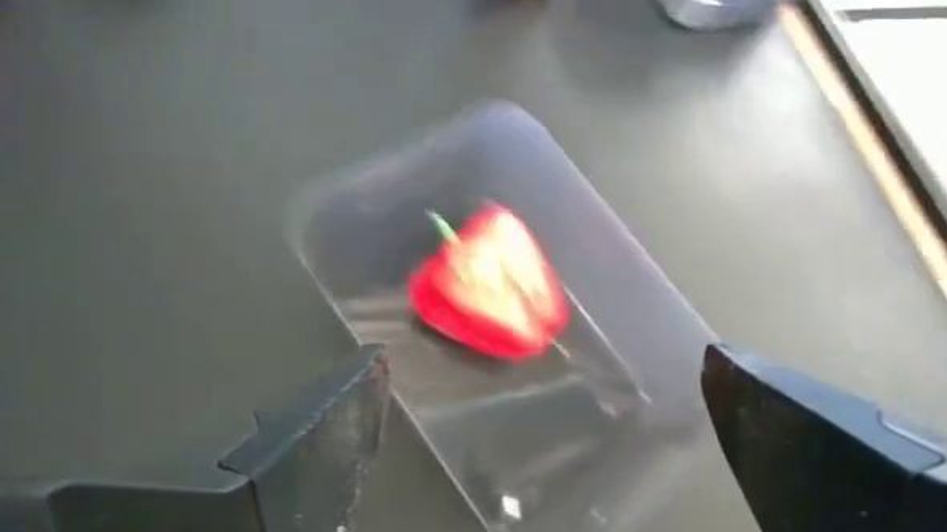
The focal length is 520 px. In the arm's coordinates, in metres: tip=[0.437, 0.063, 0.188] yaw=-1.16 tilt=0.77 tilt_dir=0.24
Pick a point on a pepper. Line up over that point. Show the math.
Pepper: pixel (486, 287)
Spot straight below the gripper: (474, 456)
Gap right in the picture ≈ -0.003 m
Gap up in the picture ≈ 0.072 m
Picture right, in the arm's axes = (cos(yaw), sin(yaw)) = (cos(-1.16), sin(-1.16)) = (0.399, -0.917)
Picture up, in the arm's axes = (-sin(yaw), cos(yaw)) = (0.917, 0.399)
Move = gap right × picture right + gap up × picture up = -0.003 × (0.399, -0.917) + 0.072 × (0.917, 0.399) = (0.065, 0.031) m
New position = tip + move = (0.437, 0.063) + (0.065, 0.031) = (0.502, 0.094) m
Distance to move = √(0.065² + 0.031²) = 0.072 m
Lined up before moving (within 0.02 m)? 0.072 ≥ 0.02, so no
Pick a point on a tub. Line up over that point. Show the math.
Tub: pixel (624, 359)
Spot straight below the gripper: (474, 456)
Gap right in the picture ≈ 0.090 m
Gap up in the picture ≈ 0.060 m
Picture right, in the arm's axes = (cos(yaw), sin(yaw)) = (cos(-1.16), sin(-1.16)) = (0.399, -0.917)
Picture up, in the arm's axes = (-sin(yaw), cos(yaw)) = (0.917, 0.399)
Move = gap right × picture right + gap up × picture up = 0.090 × (0.399, -0.917) + 0.060 × (0.917, 0.399) = (0.091, -0.059) m
New position = tip + move = (0.437, 0.063) + (0.091, -0.059) = (0.528, 0.004) m
Distance to move = √(0.091² + (-0.059)²) = 0.108 m
Lined up before moving (within 0.02 m)? 0.108 ≥ 0.02, so no
